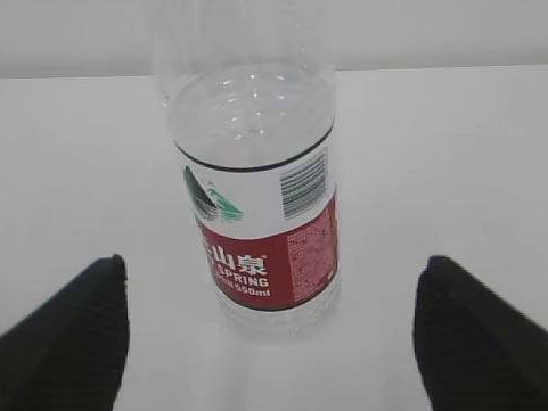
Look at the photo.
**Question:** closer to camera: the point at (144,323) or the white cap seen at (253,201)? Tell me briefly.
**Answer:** This photo doesn't show any white cap.

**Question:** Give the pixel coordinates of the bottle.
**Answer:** (253,183)

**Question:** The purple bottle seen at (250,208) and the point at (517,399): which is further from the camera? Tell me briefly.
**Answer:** The camera can't see the purple bottle from here.

